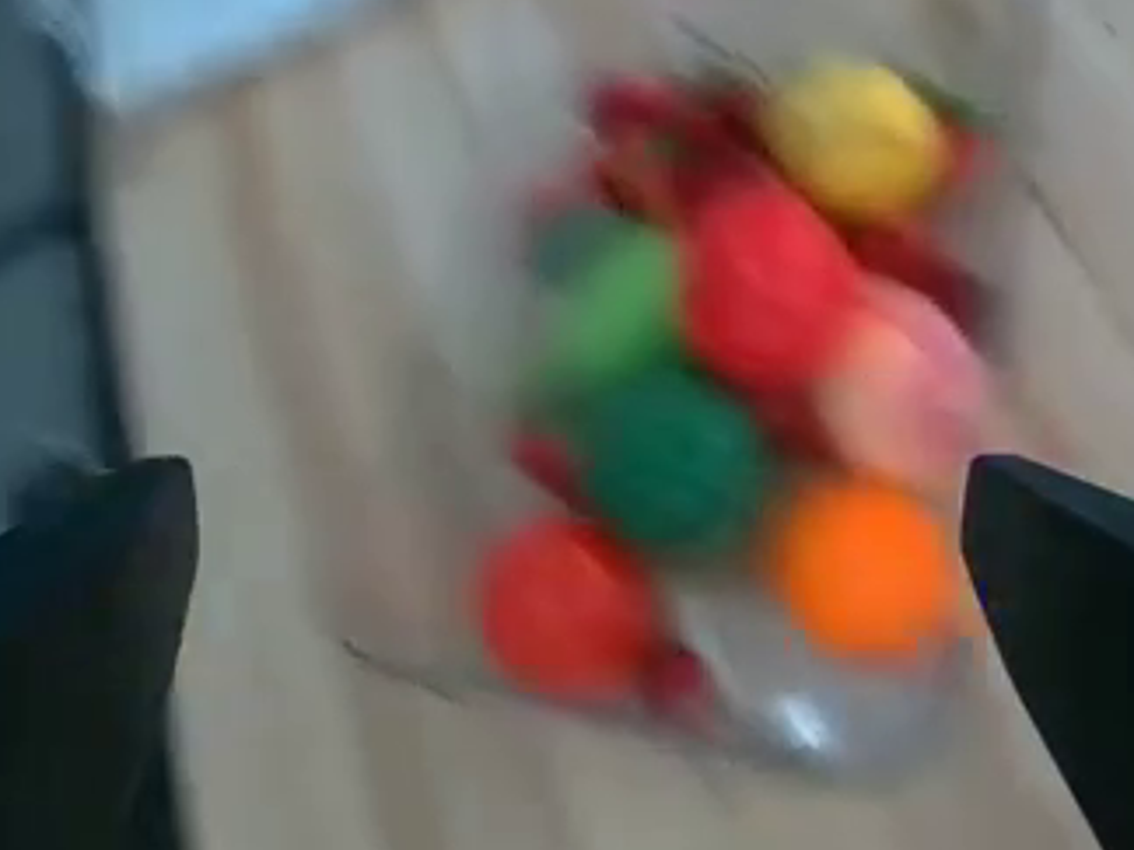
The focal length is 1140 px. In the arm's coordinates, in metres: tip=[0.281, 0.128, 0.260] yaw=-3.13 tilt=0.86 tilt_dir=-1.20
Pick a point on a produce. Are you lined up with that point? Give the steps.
Produce: at (740, 369)
Going straight down, the gripper lands at: (891, 727)
Gap right in the image ≈ -0.026 m
Gap up in the image ≈ 0.098 m
Image right, in the arm's axes = (cos(yaw), sin(yaw)) = (cos(-3.13), sin(-3.13)) = (-1.000, -0.012)
Image up, in the arm's axes = (-sin(yaw), cos(yaw)) = (0.012, -1.000)
Move = gap right · image right + gap up · image up = -0.026 · (-1.000, -0.012) + 0.098 · (0.012, -1.000) = (0.027, -0.098) m
New position = tip + move = (0.281, 0.128) + (0.027, -0.098) = (0.308, 0.030) m
Distance to move = √(0.027² + (-0.098)²) = 0.102 m
Lined up (within 0.02 m)? 0.102 ≥ 0.02, so no
